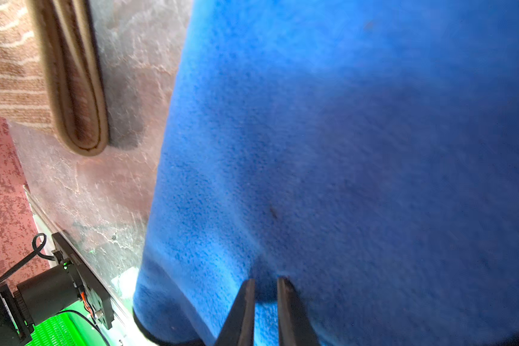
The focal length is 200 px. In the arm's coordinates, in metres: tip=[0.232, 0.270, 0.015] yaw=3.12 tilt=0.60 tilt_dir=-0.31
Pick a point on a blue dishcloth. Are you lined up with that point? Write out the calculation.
Blue dishcloth: pixel (358, 163)
Going straight down, the gripper lands at: (265, 291)
Gap right in the picture ≈ 0.032 m
Gap up in the picture ≈ 0.062 m
Picture right, in the arm's axes = (cos(yaw), sin(yaw)) = (cos(3.12), sin(3.12)) = (-1.000, 0.022)
Picture up, in the arm's axes = (-sin(yaw), cos(yaw)) = (-0.022, -1.000)
Move = gap right * picture right + gap up * picture up = 0.032 * (-1.000, 0.022) + 0.062 * (-0.022, -1.000) = (-0.033, -0.061) m
Goal = tip + move = (0.232, 0.270) + (-0.033, -0.061) = (0.199, 0.209) m
Distance to move = sqrt((-0.033)^2 + (-0.061)^2) = 0.069 m
Lined up (within 0.02 m)? 0.069 >= 0.02, so no
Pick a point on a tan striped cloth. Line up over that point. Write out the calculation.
Tan striped cloth: pixel (45, 80)
Going straight down, the gripper lands at: (265, 291)
Gap right in the picture ≈ -0.156 m
Gap up in the picture ≈ 0.094 m
Picture right, in the arm's axes = (cos(yaw), sin(yaw)) = (cos(3.12), sin(3.12)) = (-1.000, 0.022)
Picture up, in the arm's axes = (-sin(yaw), cos(yaw)) = (-0.022, -1.000)
Move = gap right * picture right + gap up * picture up = -0.156 * (-1.000, 0.022) + 0.094 * (-0.022, -1.000) = (0.154, -0.097) m
Goal = tip + move = (0.232, 0.270) + (0.154, -0.097) = (0.386, 0.173) m
Distance to move = sqrt(0.154^2 + (-0.097)^2) = 0.182 m
Lined up to begin with (within 0.02 m)? 0.182 >= 0.02, so no
